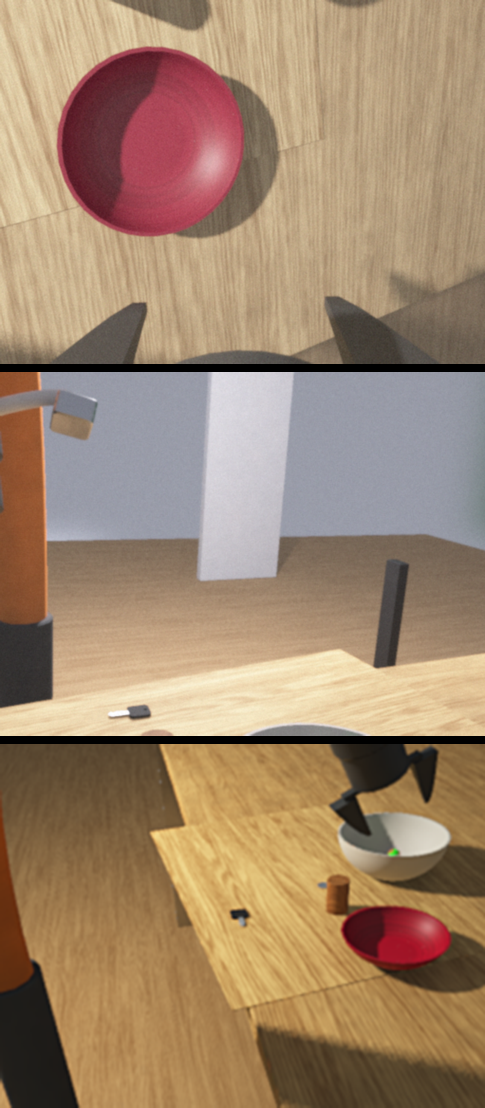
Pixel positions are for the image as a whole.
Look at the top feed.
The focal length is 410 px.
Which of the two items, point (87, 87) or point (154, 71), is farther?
point (154, 71)

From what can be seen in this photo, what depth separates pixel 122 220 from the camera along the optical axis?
307 mm

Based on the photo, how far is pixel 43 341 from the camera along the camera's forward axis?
0.325 meters

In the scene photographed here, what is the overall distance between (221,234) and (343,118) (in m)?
0.172

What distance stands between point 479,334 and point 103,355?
2.421m

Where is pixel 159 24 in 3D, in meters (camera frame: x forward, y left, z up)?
(0.313, 0.063, 0.120)

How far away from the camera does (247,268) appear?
0.405 meters

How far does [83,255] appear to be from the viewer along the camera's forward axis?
326 millimetres

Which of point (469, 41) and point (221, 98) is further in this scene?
point (469, 41)

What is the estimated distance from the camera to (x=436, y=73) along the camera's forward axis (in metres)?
0.471

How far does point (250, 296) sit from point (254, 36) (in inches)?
9.82

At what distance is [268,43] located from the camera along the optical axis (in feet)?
1.182

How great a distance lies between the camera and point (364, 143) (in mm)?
442

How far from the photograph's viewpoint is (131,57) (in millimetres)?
282

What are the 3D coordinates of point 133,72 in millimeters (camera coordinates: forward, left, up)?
(297, 79, 79)

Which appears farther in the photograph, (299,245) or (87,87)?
(299,245)

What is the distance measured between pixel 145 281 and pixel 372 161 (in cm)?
27.0
